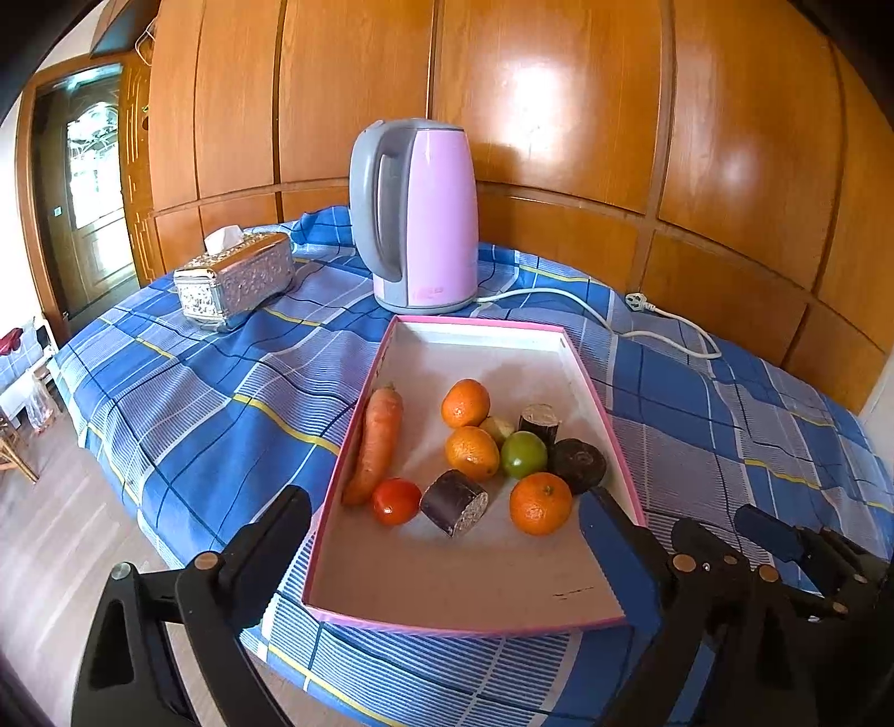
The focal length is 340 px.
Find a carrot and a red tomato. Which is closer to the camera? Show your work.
Carrot: pixel (377, 442), depth ≈ 22.3 cm
Red tomato: pixel (395, 501), depth ≈ 19.0 cm
Comparison: 19.0 < 22.3
Closer to the camera: red tomato
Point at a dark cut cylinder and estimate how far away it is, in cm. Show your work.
Position in the image: (456, 502)
Edge pixels: (435, 525), (472, 481)
Span in pixels = √((472 - 435)² + (525 - 481)²) = 57 px
True span ≈ 3.2 cm
Depth = focal length · true span / span in pixels = 340 · 3.2 / 57 = 19.1 cm
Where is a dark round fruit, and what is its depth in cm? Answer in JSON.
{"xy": [579, 465], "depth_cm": 21.3}
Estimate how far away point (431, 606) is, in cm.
15.8
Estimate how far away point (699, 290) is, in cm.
44.5
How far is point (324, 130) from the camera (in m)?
0.51
